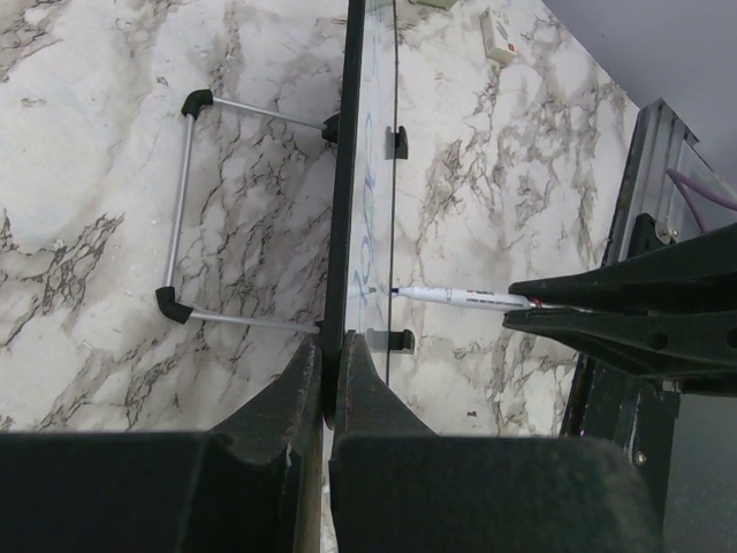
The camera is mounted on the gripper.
What's the distance from my viewpoint to the table at <40, 173>?
A) 10.9 in
B) 29.7 in
C) 18.0 in
=> A
What's the distance from my viewpoint to pixel <592, 210>?
A) 21.7 in
B) 14.5 in
=> A
What's the distance from my viewpoint to pixel <369, 131>?
A) 7.6 in
B) 3.6 in
=> A
What's the distance from my viewpoint to pixel <633, 146>?
A) 106.6 in
B) 40.7 in
C) 65.8 in
D) 25.1 in
=> D
What's the distance from my viewpoint to pixel <261, 530>?
A) 2.1 in
B) 1.0 in
=> A
What's the distance from my viewpoint to pixel <93, 403>?
A) 18.8 in
B) 10.2 in
=> B
